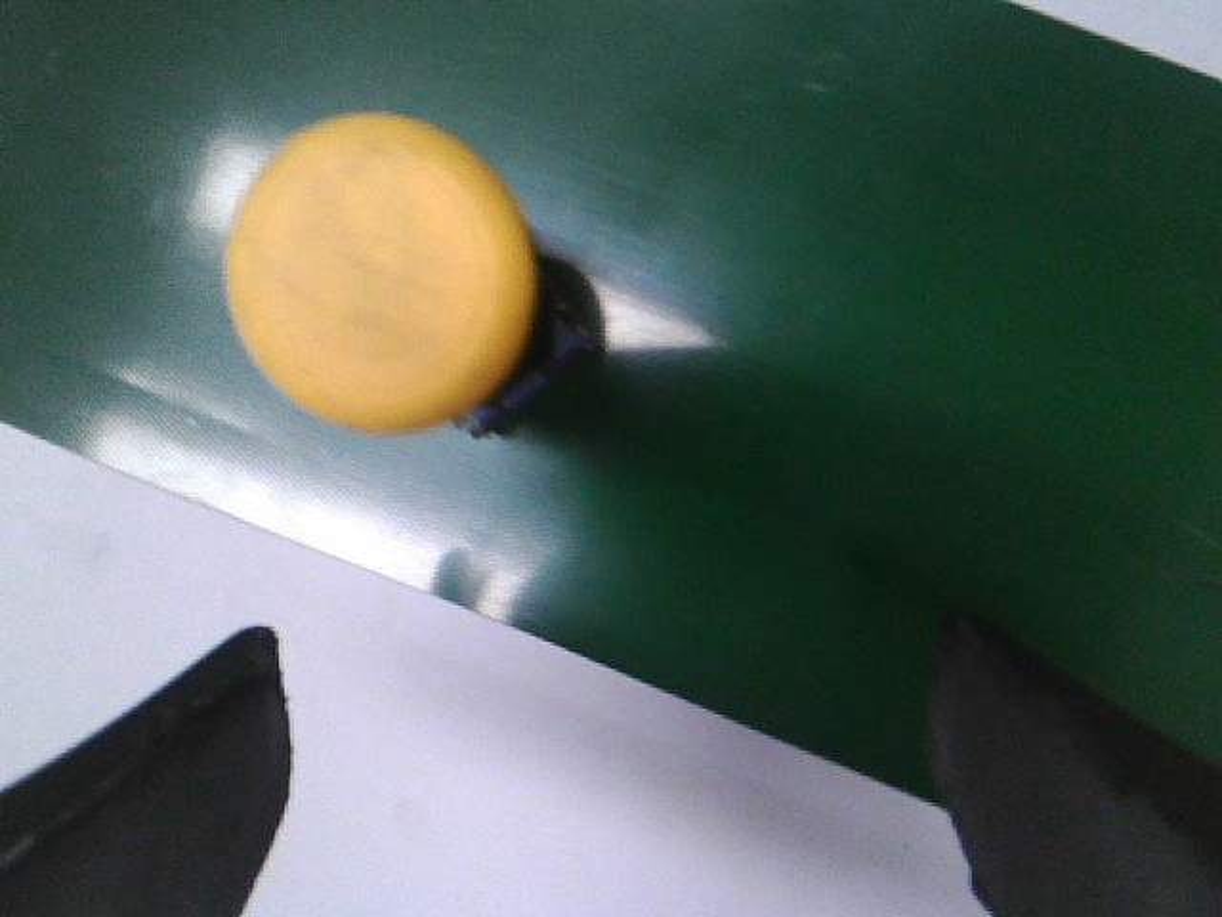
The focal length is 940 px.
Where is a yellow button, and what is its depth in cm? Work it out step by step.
Location: (379, 258)
Endpoints: (236, 224), (530, 322)
Size in pixels = sqrt((530 - 236)^2 + (322 - 224)^2) = 310 px
True size: about 3.7 cm
Depth = focal length * true size / size in pixels = 940 * 3.7 / 310 = 11.2 cm
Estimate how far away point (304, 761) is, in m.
0.267
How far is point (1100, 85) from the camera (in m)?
0.180
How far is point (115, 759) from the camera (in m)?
0.083
